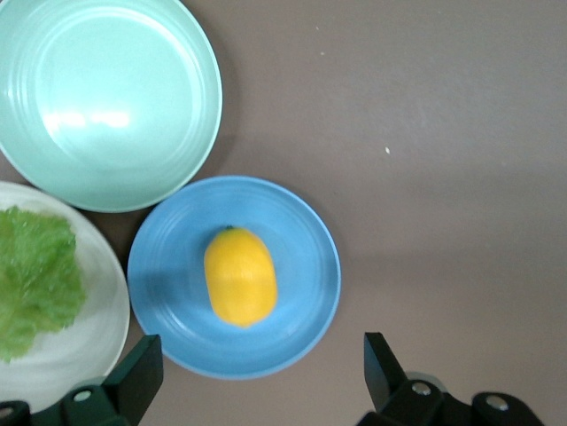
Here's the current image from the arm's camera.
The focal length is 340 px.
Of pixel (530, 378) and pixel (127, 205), pixel (530, 378) is lower.
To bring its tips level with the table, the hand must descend 18 centimeters.
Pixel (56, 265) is 2 centimeters above the table.
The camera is 33 centimeters above the table.
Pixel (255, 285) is 6 centimeters above the table.
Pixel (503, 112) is 0 centimeters above the table.
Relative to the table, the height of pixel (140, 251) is 2 centimeters.
